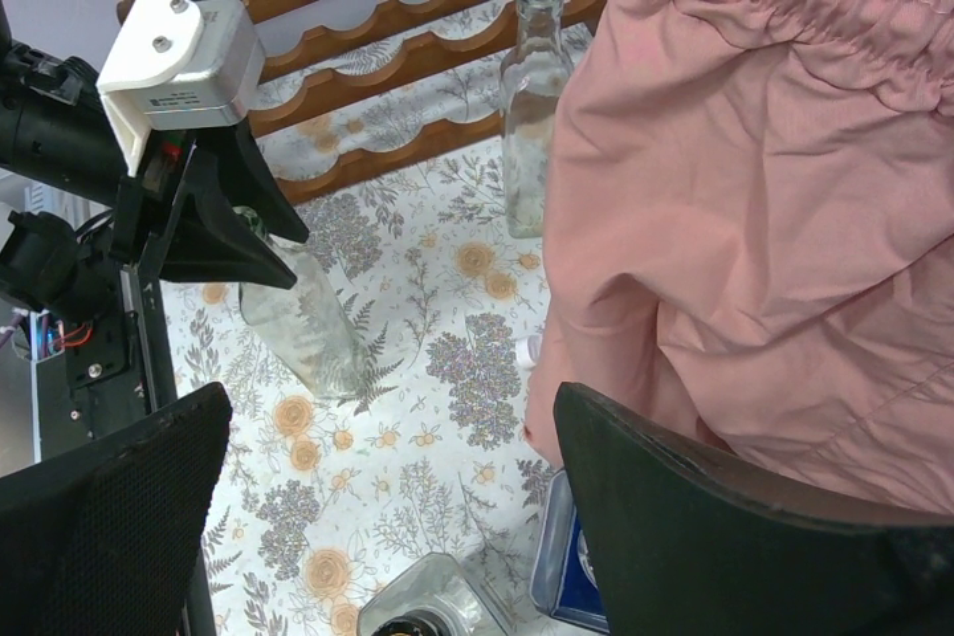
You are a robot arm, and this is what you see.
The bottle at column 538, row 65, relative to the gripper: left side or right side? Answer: right
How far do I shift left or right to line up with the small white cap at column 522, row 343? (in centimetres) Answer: right 11.2 cm
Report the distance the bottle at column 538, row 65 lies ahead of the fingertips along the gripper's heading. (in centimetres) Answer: approximately 31.8 cm
